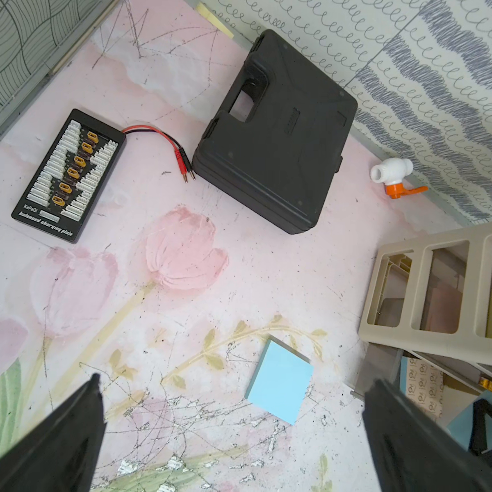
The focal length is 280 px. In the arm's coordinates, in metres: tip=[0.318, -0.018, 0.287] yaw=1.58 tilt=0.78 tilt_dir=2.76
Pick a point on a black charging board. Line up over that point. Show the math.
Black charging board: pixel (56, 203)
Where the gripper would land: (158, 335)
Gap right in the image ≈ -0.123 m
Gap up in the image ≈ 0.139 m
Image right, in the arm's axes = (cos(yaw), sin(yaw)) = (cos(1.58), sin(1.58)) = (-0.009, 1.000)
Image up, in the arm's axes = (-sin(yaw), cos(yaw)) = (-1.000, -0.009)
Move = gap right × image right + gap up × image up = -0.123 × (-0.009, 1.000) + 0.139 × (-1.000, -0.009) = (-0.138, -0.124) m
Target = tip + move = (0.318, -0.018) + (-0.138, -0.124) = (0.180, -0.142) m
Distance to move = √((-0.138)² + (-0.124)²) = 0.186 m
Lined up before moving (within 0.02 m)? 0.186 ≥ 0.02, so no
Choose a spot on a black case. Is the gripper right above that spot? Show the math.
Black case: pixel (272, 158)
Where the gripper would land: (158, 335)
Gap right in the image ≈ 0.127 m
Gap up in the image ≈ 0.211 m
Image right, in the arm's axes = (cos(yaw), sin(yaw)) = (cos(1.58), sin(1.58)) = (-0.009, 1.000)
Image up, in the arm's axes = (-sin(yaw), cos(yaw)) = (-1.000, -0.009)
Move = gap right × image right + gap up × image up = 0.127 × (-0.009, 1.000) + 0.211 × (-1.000, -0.009) = (-0.212, 0.125) m
Target = tip + move = (0.318, -0.018) + (-0.212, 0.125) = (0.106, 0.107) m
Distance to move = √((-0.212)² + 0.125²) = 0.246 m
Lined up (within 0.02 m)? 0.246 ≥ 0.02, so no
